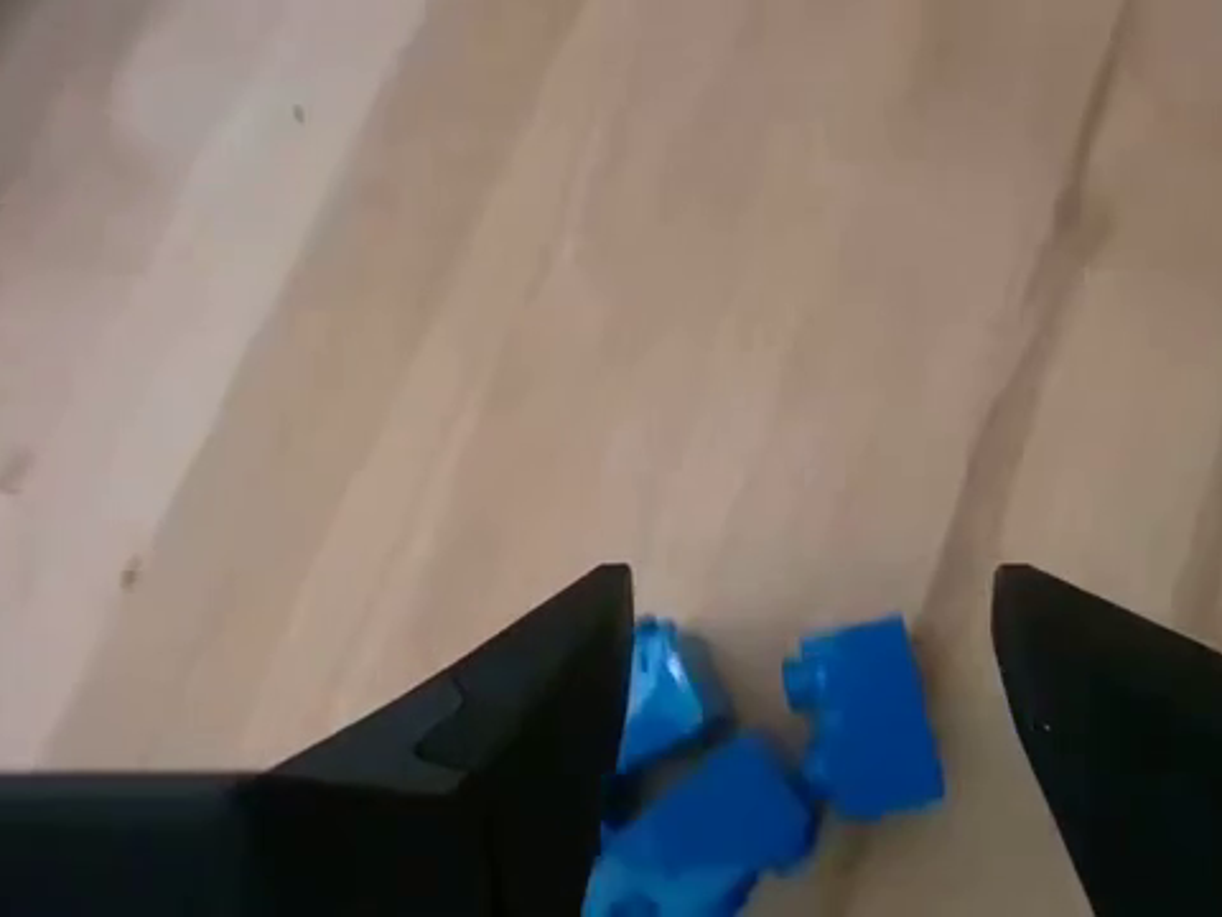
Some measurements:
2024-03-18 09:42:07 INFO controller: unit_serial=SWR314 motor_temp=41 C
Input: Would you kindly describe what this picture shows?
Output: A few blue plastic toy bricks lie on a wooden surface between the black fingers of a gripper.
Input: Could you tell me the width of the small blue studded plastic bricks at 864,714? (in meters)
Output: 0.022 m.
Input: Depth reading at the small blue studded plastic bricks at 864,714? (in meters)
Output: 0.151 m.
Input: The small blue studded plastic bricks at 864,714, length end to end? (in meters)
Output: 0.034 m.
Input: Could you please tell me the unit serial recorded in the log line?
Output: The unit serial is SWR314.
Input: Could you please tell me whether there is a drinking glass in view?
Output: No, there is no drinking glass in view.
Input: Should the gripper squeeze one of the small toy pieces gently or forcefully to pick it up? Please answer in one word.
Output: Gently
